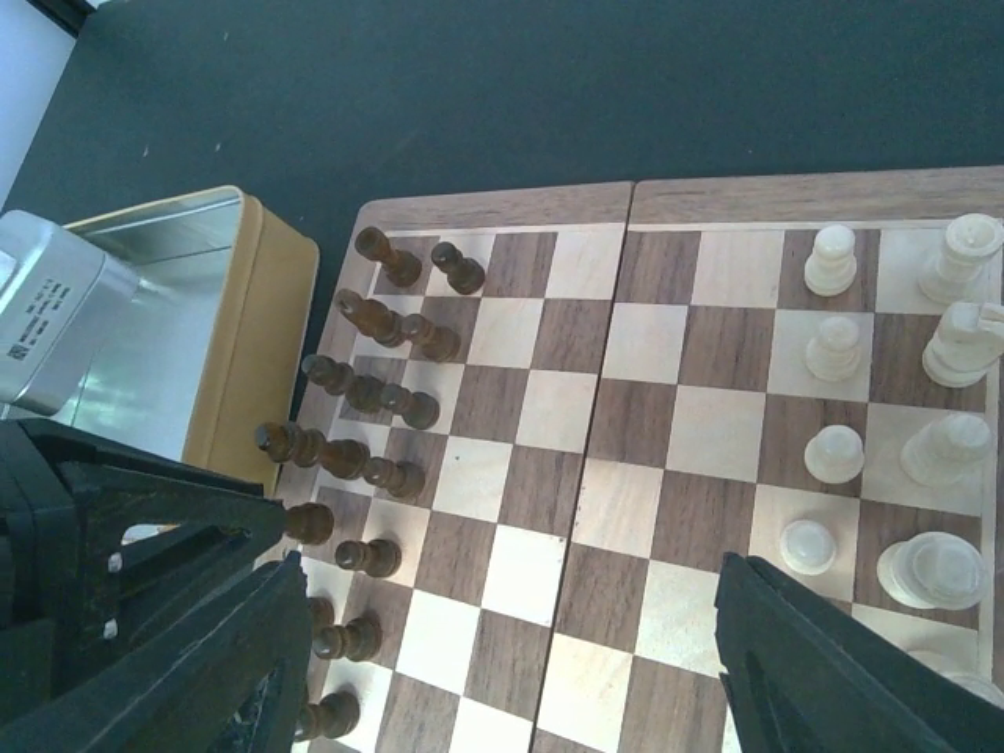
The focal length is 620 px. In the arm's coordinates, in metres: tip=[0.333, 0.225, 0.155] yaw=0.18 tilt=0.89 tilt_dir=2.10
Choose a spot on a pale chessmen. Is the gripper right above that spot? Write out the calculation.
Pale chessmen: pixel (949, 275)
Going straight down, the gripper lands at: (656, 602)
Error right in the picture: about 0.098 m
Error up in the picture: about 0.091 m
Picture right, in the arm's axes = (cos(yaw), sin(yaw)) = (cos(0.18), sin(0.18)) = (0.984, 0.179)
Picture up, in the arm's axes = (-sin(yaw), cos(yaw)) = (-0.179, 0.984)
Move = error right * picture right + error up * picture up = 0.098 * (0.984, 0.179) + 0.091 * (-0.179, 0.984) = (0.080, 0.107) m
Target = tip + move = (0.333, 0.225) + (0.080, 0.107) = (0.413, 0.332) m
Distance to move = sqrt(0.080^2 + 0.107^2) = 0.134 m
Lined up (within 0.02 m)? 0.134 >= 0.02, so no
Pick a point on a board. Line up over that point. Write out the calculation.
Board: pixel (629, 396)
Going straight down, the gripper lands at: (656, 602)
Error right in the picture: about -0.003 m
Error up in the picture: about 0.071 m
Picture right, in the arm's axes = (cos(yaw), sin(yaw)) = (cos(0.18), sin(0.18)) = (0.984, 0.179)
Picture up, in the arm's axes = (-sin(yaw), cos(yaw)) = (-0.179, 0.984)
Move = error right * picture right + error up * picture up = -0.003 * (0.984, 0.179) + 0.071 * (-0.179, 0.984) = (-0.016, 0.069) m
Target = tip + move = (0.333, 0.225) + (-0.016, 0.069) = (0.317, 0.294) m
Distance to move = sqrt((-0.016)^2 + 0.069^2) = 0.071 m
Lined up already (within 0.02 m)? 0.071 >= 0.02, so no
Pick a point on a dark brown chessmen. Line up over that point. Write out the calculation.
Dark brown chessmen: pixel (402, 267)
Going straight down, the gripper lands at: (656, 602)
Error right in the picture: about -0.098 m
Error up in the picture: about 0.142 m
Picture right, in the arm's axes = (cos(yaw), sin(yaw)) = (cos(0.18), sin(0.18)) = (0.984, 0.179)
Picture up, in the arm's axes = (-sin(yaw), cos(yaw)) = (-0.179, 0.984)
Move = error right * picture right + error up * picture up = -0.098 * (0.984, 0.179) + 0.142 * (-0.179, 0.984) = (-0.122, 0.122) m
Target = tip + move = (0.333, 0.225) + (-0.122, 0.122) = (0.211, 0.347) m
Distance to move = sqrt((-0.122)^2 + 0.122^2) = 0.173 m
Lined up already (within 0.02 m)? 0.173 >= 0.02, so no
